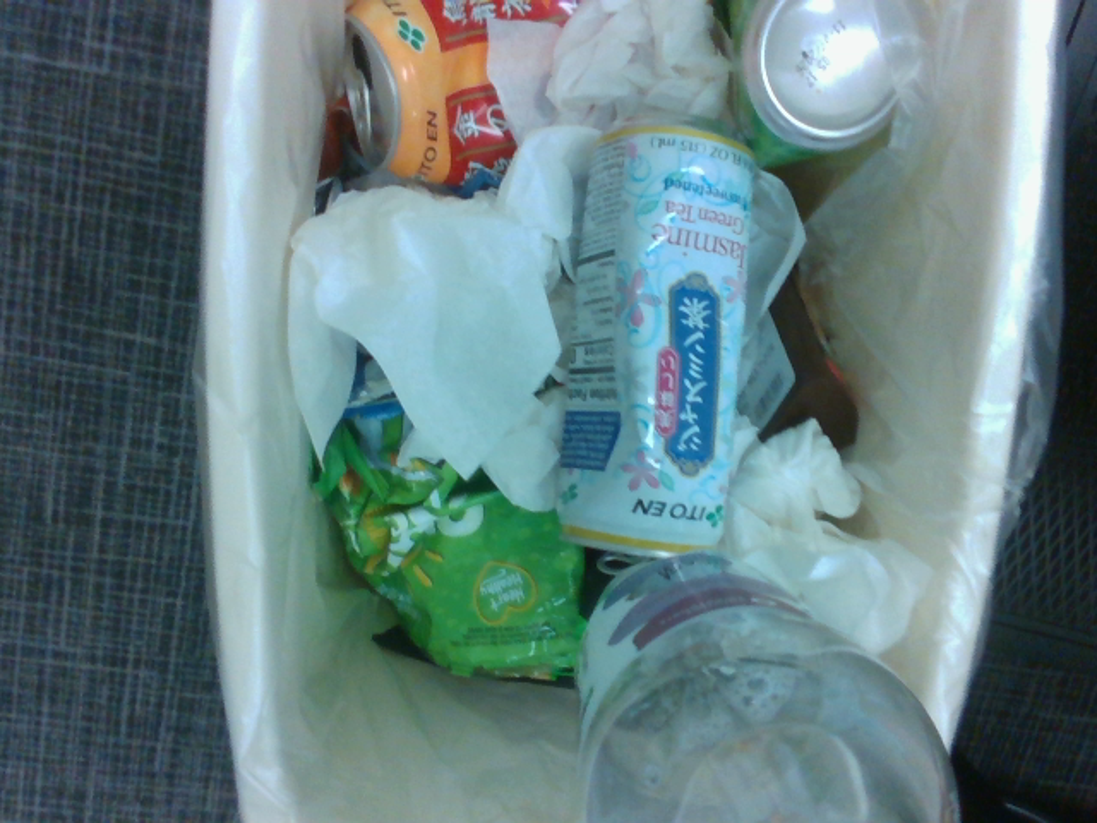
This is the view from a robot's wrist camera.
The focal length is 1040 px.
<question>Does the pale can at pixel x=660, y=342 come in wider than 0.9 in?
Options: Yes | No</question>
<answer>Yes</answer>
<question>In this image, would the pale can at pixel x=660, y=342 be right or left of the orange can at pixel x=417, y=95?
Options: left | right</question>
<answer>right</answer>
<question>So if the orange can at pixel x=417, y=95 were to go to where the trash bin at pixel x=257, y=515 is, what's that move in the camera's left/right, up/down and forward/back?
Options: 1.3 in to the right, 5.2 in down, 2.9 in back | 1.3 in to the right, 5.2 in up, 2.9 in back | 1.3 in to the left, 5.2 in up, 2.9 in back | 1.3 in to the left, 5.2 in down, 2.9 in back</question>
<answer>1.3 in to the left, 5.2 in down, 2.9 in back</answer>
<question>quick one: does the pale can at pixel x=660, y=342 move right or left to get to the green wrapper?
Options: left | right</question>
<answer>left</answer>
